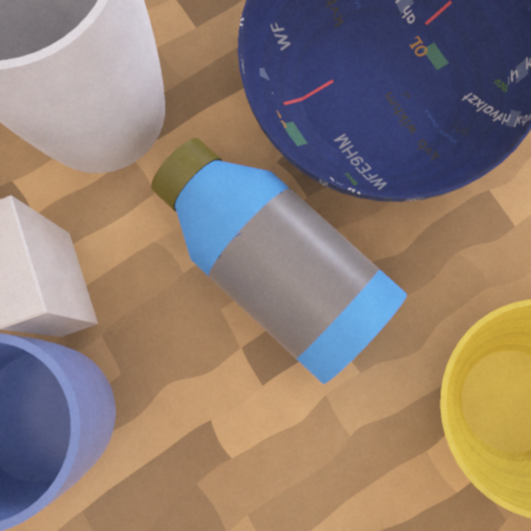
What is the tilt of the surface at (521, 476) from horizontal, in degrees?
about 62 degrees
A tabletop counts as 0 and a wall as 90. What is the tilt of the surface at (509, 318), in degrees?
about 67 degrees
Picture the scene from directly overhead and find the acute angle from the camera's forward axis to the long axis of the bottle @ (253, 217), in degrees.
about 48 degrees
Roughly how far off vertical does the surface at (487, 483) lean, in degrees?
about 22 degrees
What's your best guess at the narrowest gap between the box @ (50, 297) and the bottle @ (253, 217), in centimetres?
about 4.4 cm
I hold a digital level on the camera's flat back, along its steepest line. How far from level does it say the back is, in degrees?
about 9 degrees
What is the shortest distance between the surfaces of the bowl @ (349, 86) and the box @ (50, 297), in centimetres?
about 9.5 cm
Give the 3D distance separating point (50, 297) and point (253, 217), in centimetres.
about 8.0 cm
